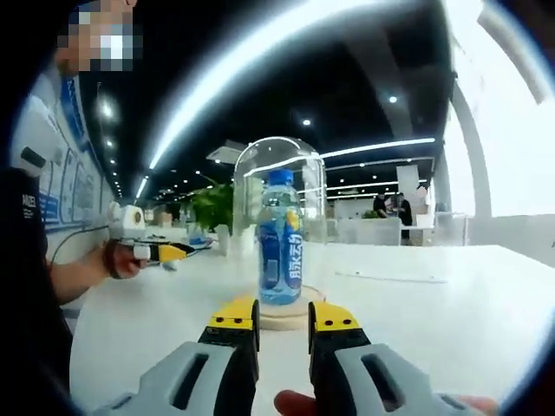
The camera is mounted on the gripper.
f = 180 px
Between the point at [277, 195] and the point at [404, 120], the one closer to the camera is the point at [277, 195].
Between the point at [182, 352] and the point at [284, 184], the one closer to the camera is the point at [182, 352].
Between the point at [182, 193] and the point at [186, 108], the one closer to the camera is the point at [186, 108].
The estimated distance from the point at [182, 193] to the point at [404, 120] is 236 inches.
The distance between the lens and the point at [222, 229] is 27 inches.
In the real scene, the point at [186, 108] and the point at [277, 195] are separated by 124 inches, point to point.
